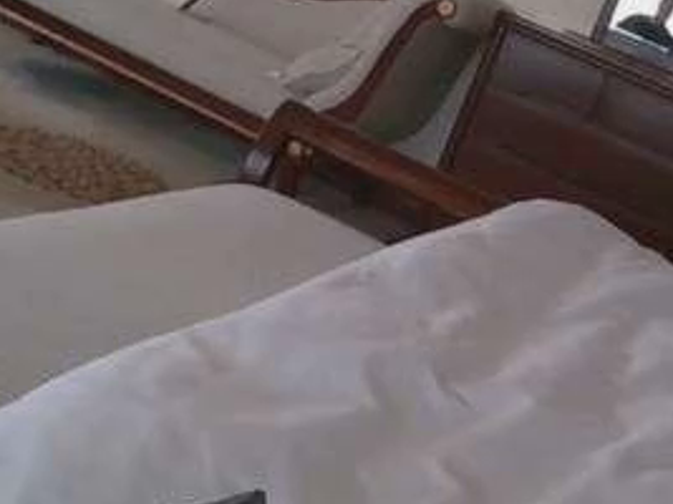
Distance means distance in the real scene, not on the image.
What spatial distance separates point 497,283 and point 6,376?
46.9 centimetres

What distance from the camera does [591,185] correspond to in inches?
118.47

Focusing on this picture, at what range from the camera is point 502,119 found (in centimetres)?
309.3

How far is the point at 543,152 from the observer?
305.4 cm

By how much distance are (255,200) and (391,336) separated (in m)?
0.956

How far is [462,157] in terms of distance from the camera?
3.158m

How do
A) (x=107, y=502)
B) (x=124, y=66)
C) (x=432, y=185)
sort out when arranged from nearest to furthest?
(x=107, y=502), (x=432, y=185), (x=124, y=66)

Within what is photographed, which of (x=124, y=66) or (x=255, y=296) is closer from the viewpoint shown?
(x=255, y=296)

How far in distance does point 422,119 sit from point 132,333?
7.936 ft

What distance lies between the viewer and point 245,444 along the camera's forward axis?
494mm

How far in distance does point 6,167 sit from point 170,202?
1311 millimetres

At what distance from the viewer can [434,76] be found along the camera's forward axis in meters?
3.204

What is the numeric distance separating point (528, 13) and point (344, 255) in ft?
7.199

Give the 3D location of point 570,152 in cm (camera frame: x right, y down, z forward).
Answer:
(72.4, -30.7, 302.2)

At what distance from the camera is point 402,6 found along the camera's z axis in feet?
9.667

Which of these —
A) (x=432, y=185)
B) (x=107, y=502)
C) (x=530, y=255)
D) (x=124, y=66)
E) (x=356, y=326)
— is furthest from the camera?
(x=124, y=66)

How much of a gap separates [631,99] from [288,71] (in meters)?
1.068

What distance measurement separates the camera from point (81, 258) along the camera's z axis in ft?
3.879

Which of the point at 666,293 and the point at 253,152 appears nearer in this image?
the point at 666,293

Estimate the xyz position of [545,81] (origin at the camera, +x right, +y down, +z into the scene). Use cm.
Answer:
(64.6, -52.3, 302.8)

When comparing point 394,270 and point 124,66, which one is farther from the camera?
point 124,66

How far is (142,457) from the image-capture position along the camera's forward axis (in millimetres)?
443

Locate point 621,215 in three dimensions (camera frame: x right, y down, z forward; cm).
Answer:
(87.5, -11.2, 298.9)
